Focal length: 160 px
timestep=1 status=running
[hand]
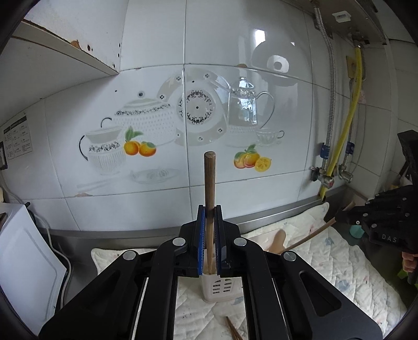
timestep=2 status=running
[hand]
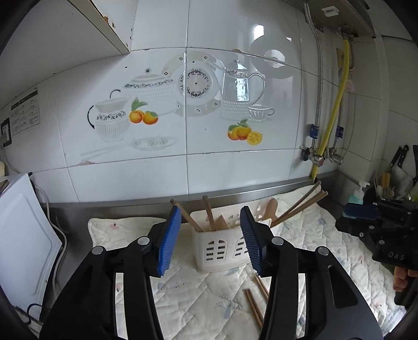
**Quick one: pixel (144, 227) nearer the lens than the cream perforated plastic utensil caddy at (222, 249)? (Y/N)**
N

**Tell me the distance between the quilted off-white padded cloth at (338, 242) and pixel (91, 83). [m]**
They're about 0.785 m apart.

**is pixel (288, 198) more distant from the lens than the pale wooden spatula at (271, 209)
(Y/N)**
Y

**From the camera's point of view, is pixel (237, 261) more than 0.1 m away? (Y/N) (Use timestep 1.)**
N

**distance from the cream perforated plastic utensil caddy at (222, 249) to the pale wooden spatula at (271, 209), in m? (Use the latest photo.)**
Around 0.149 m, point to point.

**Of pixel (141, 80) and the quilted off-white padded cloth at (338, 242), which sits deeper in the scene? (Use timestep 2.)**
I think the quilted off-white padded cloth at (338, 242).

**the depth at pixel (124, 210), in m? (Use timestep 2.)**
Maybe 0.361 m.

